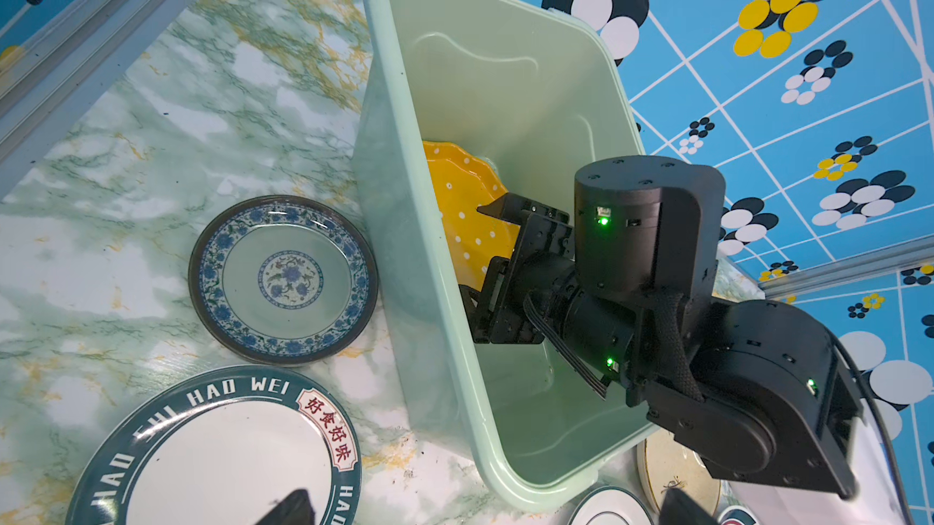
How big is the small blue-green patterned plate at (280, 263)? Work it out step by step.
Real size ≈ 15.1 cm
Edges: (274, 363), (291, 196)
Size in the image = sqrt((291 - 274)^2 + (363 - 196)^2) = 168 px
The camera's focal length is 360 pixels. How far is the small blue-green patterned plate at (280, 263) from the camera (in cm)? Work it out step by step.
Depth = focal length * real size / size in the image = 360 * 15.1 / 168 = 32.4 cm
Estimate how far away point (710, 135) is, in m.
0.631
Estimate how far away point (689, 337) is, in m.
0.185
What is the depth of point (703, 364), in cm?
17.6
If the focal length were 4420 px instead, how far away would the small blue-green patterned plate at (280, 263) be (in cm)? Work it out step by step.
Depth = focal length * real size / size in the image = 4420 * 15.1 / 168 = 397.3 cm
